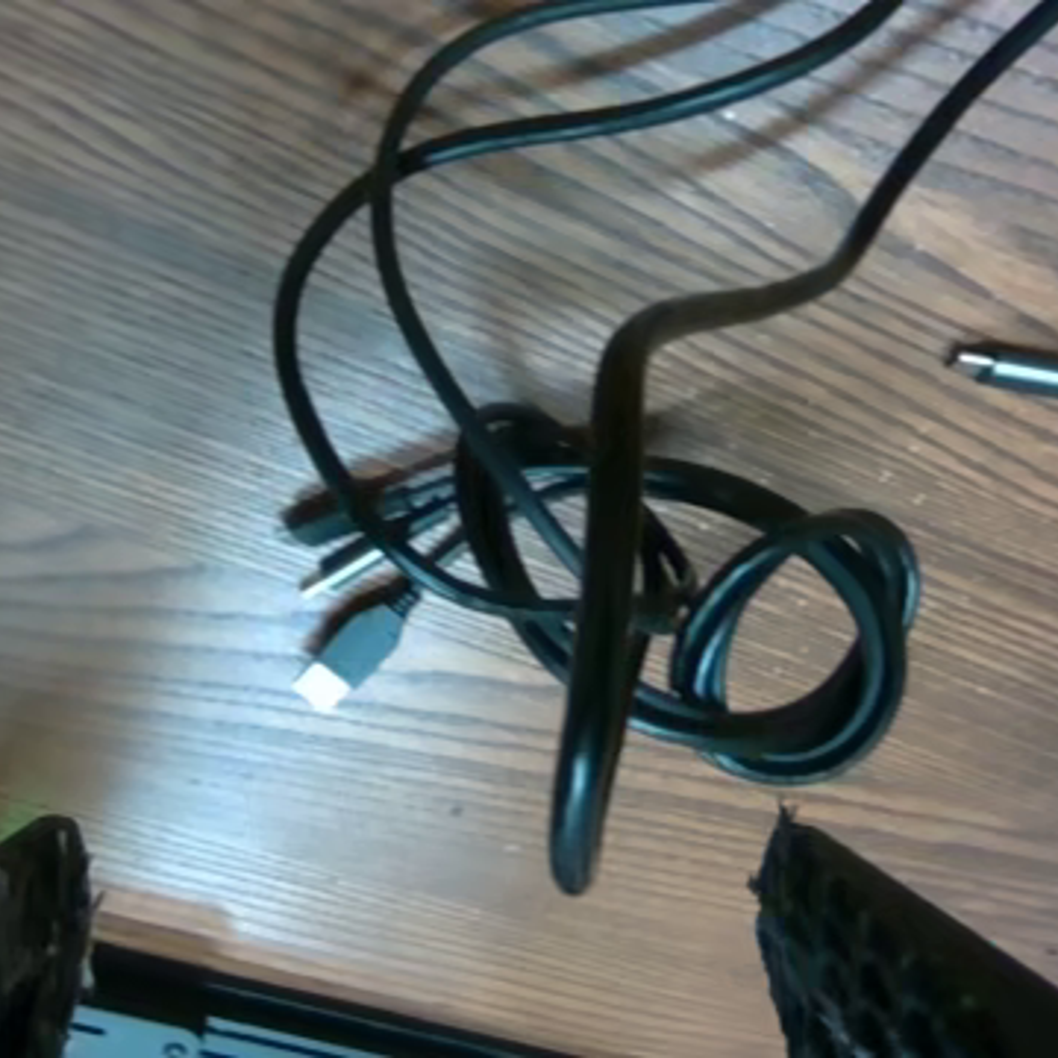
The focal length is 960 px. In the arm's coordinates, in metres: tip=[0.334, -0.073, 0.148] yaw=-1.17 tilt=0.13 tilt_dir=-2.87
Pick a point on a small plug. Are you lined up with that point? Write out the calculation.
Small plug: pixel (362, 642)
Spot straight below the gripper: (446, 305)
Error right in the picture: about -0.022 m
Error up in the picture: about -0.100 m
Picture right, in the arm's axes = (cos(yaw), sin(yaw)) = (cos(-1.17), sin(-1.17)) = (0.390, -0.921)
Picture up, in the arm's axes = (-sin(yaw), cos(yaw)) = (0.921, 0.390)
Move = error right * picture right + error up * picture up = -0.022 * (0.390, -0.921) + (-0.100) * (0.921, 0.390) = (-0.101, -0.019) m
Target = tip + move = (0.334, -0.073) + (-0.101, -0.019) = (0.233, -0.092) m
Length of the move = sqrt((-0.101)^2 + (-0.019)^2) = 0.103 m
Lined up (within 0.02 m)? 0.103 >= 0.02, so no
